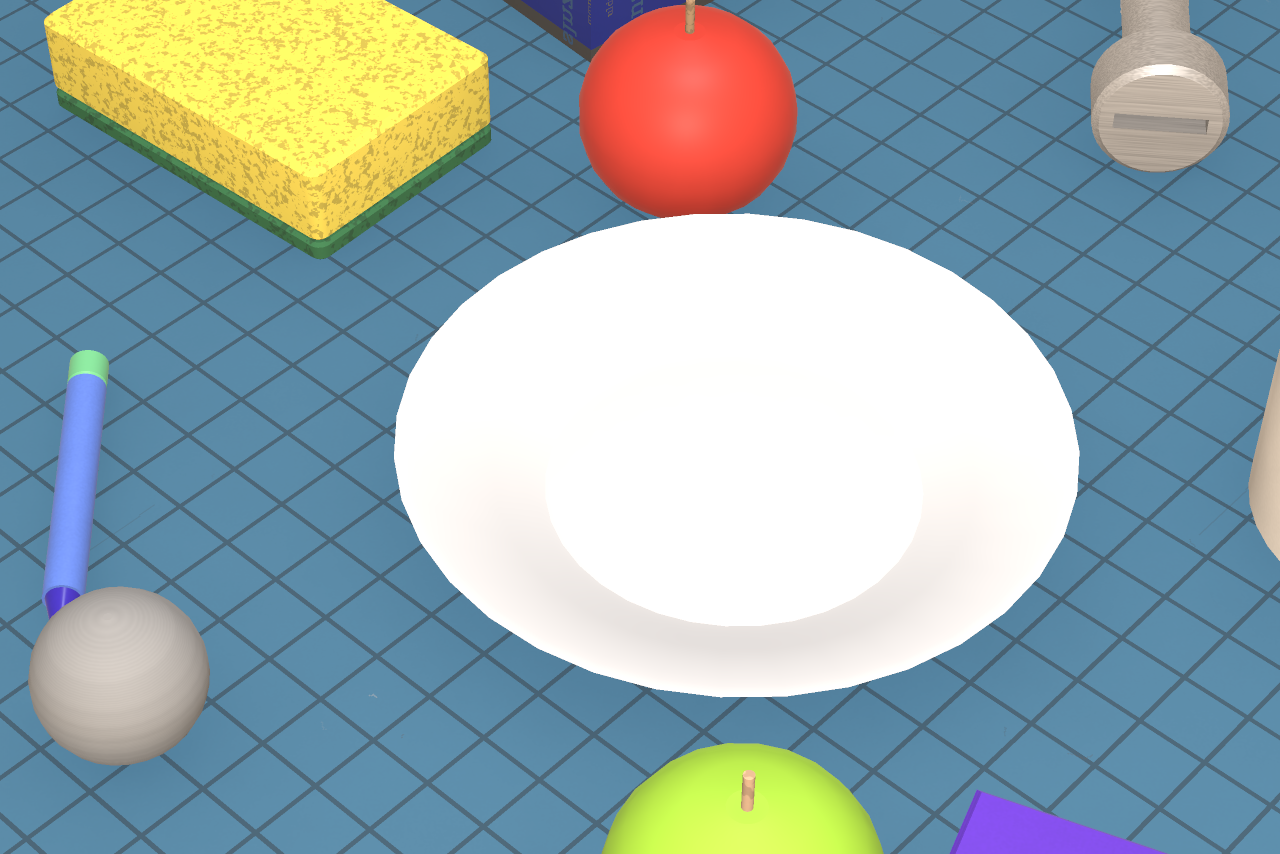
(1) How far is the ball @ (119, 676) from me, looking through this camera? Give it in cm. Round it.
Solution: Approx. 58 cm
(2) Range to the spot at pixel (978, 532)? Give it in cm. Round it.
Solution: Approx. 64 cm
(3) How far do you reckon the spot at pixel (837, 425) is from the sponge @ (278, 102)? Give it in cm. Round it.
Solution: Approx. 18 cm
